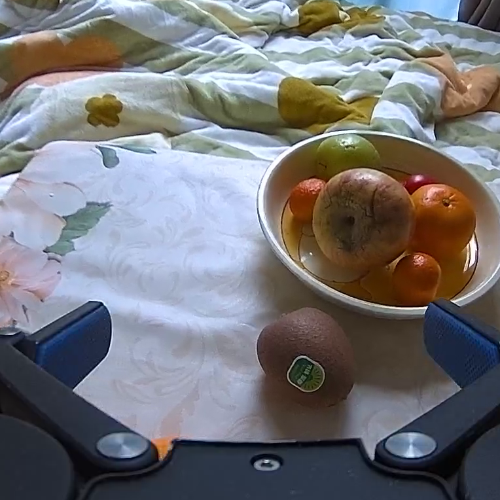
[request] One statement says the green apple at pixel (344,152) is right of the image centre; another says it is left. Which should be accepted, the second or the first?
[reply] the first
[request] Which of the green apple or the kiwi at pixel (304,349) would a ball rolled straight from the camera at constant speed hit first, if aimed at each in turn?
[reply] the kiwi
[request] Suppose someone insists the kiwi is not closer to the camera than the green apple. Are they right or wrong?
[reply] wrong
